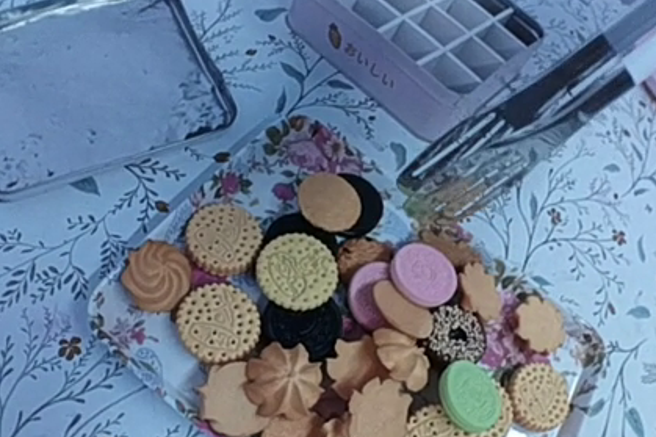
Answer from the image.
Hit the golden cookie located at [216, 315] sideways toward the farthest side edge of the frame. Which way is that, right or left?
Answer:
right
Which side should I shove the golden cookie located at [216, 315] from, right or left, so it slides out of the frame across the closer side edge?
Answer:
right
